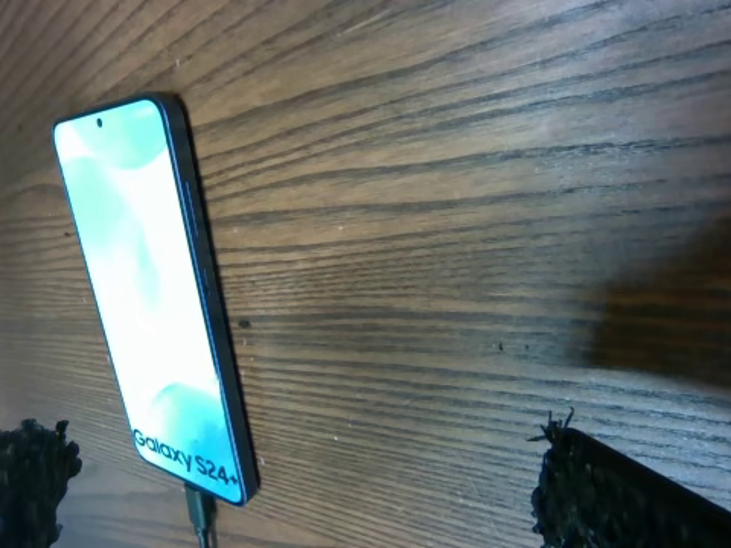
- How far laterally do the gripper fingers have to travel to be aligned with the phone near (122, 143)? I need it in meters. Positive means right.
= -0.066
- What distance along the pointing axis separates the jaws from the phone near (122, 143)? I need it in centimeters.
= 10.2
